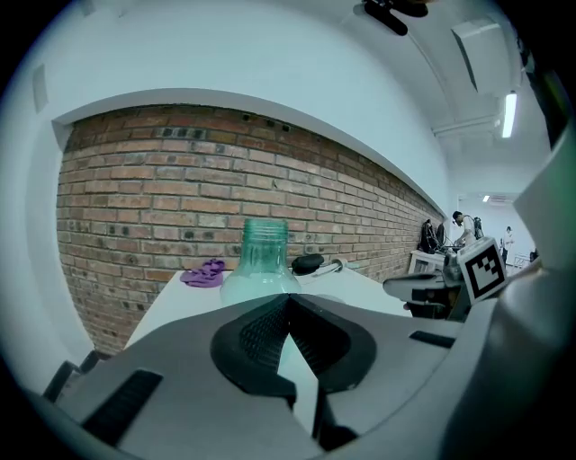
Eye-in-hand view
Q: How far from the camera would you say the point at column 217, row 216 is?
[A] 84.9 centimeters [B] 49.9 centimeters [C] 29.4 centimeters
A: B
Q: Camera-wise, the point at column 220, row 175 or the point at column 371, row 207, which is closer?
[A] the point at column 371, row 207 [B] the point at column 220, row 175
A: B
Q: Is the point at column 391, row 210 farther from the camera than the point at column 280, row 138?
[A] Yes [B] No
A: A
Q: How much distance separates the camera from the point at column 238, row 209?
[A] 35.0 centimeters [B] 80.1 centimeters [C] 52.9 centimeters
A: C
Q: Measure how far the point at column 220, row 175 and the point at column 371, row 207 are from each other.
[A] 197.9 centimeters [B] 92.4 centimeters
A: B
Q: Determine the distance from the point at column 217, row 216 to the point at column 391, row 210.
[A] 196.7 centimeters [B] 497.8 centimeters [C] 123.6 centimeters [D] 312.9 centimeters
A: C
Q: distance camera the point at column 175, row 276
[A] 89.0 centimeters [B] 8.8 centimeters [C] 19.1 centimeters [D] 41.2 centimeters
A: D
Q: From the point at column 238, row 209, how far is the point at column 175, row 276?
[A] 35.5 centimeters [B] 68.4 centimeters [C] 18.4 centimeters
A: A
